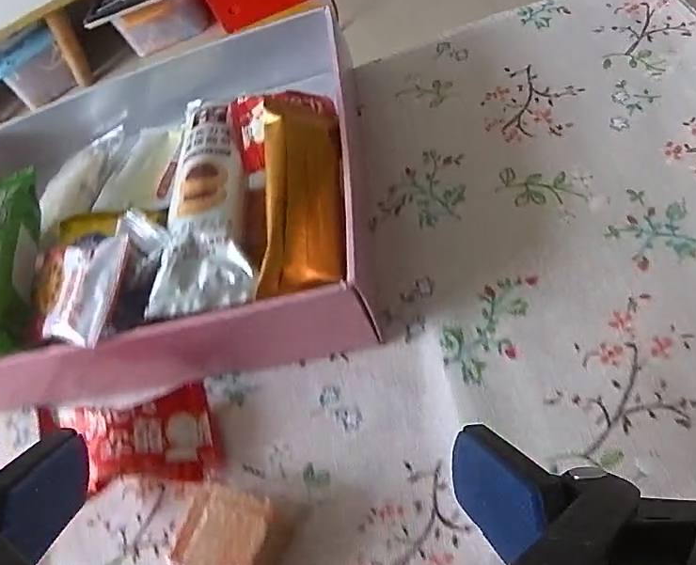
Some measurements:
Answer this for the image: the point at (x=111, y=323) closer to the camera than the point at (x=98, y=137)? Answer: yes
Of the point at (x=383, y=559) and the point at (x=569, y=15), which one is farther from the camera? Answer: the point at (x=569, y=15)
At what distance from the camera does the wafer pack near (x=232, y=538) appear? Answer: roughly 0.240 m
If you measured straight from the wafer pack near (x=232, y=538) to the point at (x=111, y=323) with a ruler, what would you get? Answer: roughly 0.106 m
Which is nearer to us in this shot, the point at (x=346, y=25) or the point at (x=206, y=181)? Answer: the point at (x=206, y=181)
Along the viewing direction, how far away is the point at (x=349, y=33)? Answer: roughly 0.988 m
